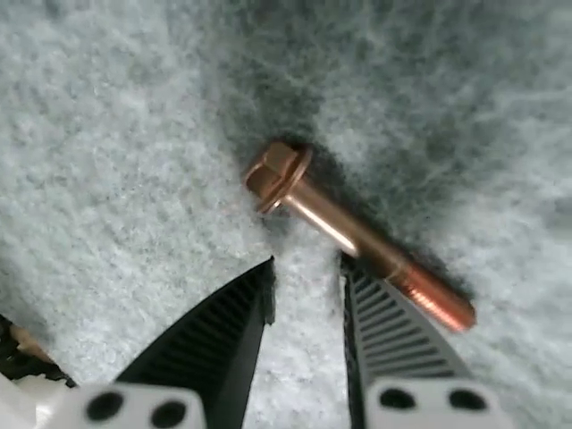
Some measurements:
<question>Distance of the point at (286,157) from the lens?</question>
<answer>roughly 124 millimeters</answer>
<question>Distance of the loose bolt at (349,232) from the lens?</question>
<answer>roughly 130 millimeters</answer>
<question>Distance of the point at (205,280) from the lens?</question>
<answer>roughly 169 millimeters</answer>
